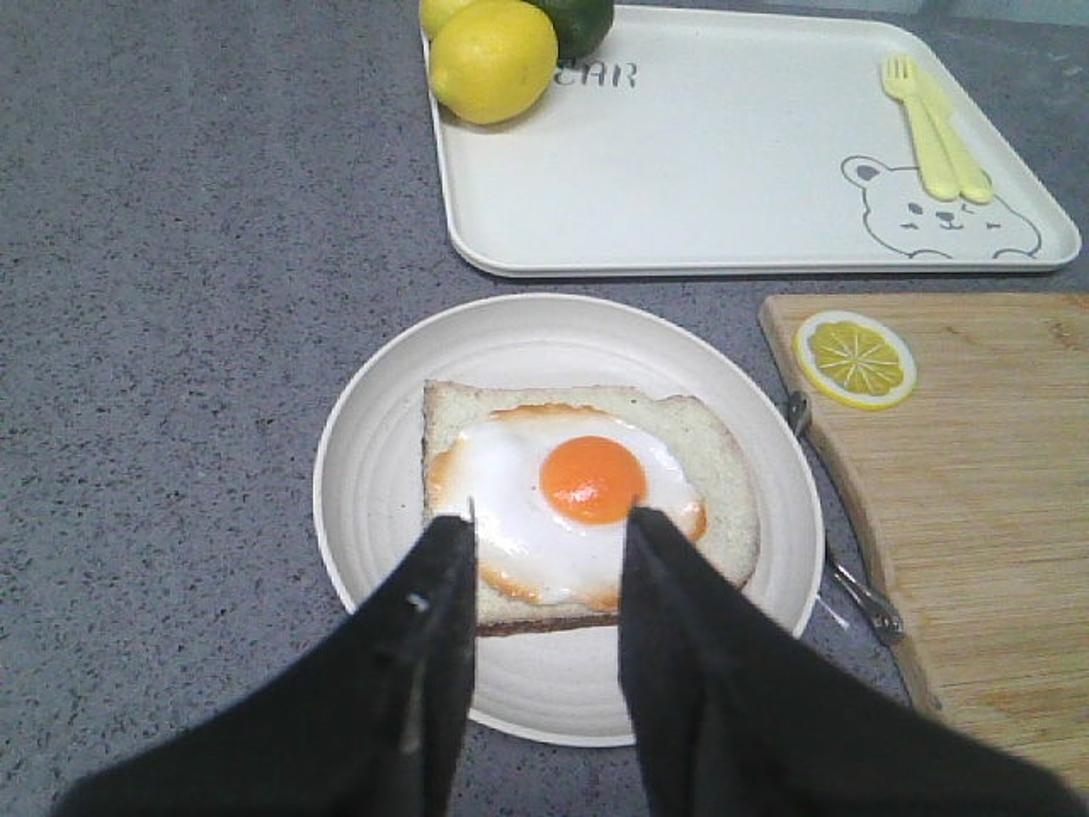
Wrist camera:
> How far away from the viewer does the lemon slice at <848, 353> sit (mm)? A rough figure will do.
402
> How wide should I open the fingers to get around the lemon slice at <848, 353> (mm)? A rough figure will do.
59
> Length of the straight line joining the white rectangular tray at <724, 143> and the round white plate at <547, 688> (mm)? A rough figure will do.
365
